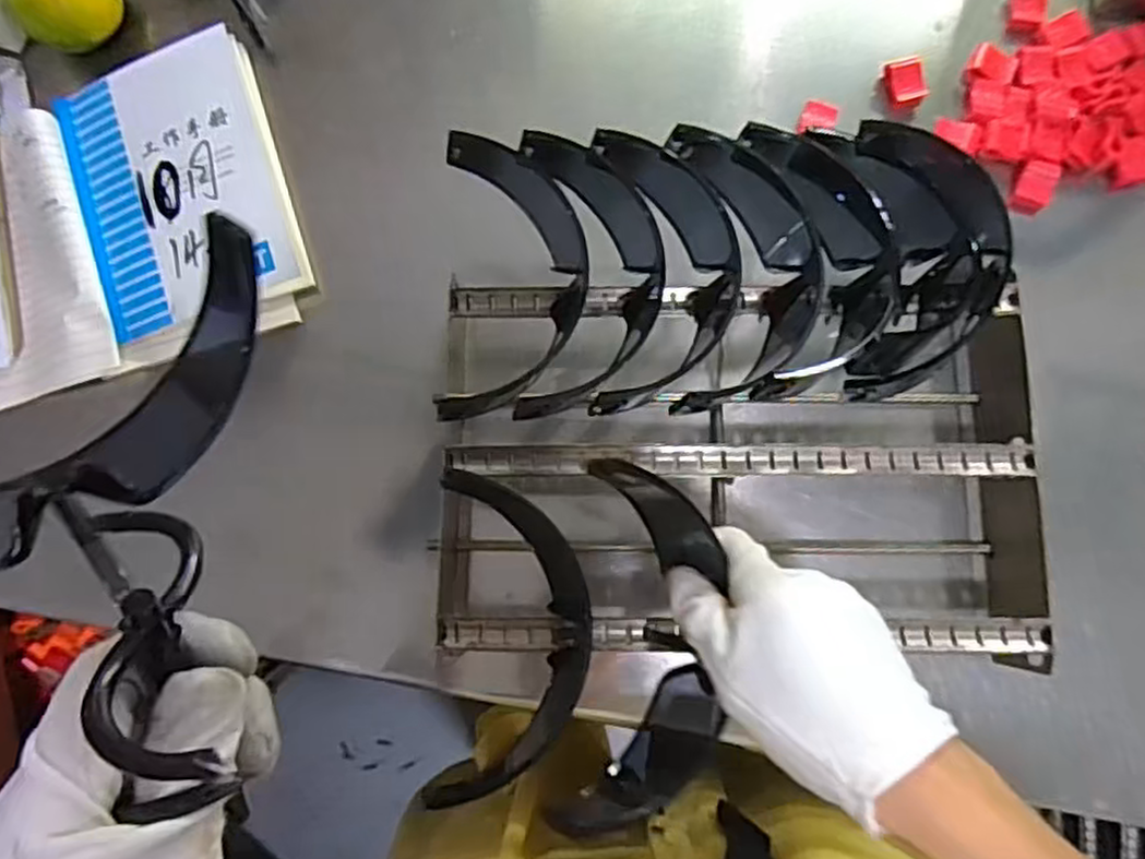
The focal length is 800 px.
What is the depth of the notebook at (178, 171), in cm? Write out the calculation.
Edge pixels: (89, 83), (169, 355)
True size ≈ 17.4 cm
Size in the image = √((169 - 89)² + (355 - 83)²) = 284 px
Distance from the camera = focal length × true size / size in the image = 800 × 17.4 / 284 = 49.0 cm
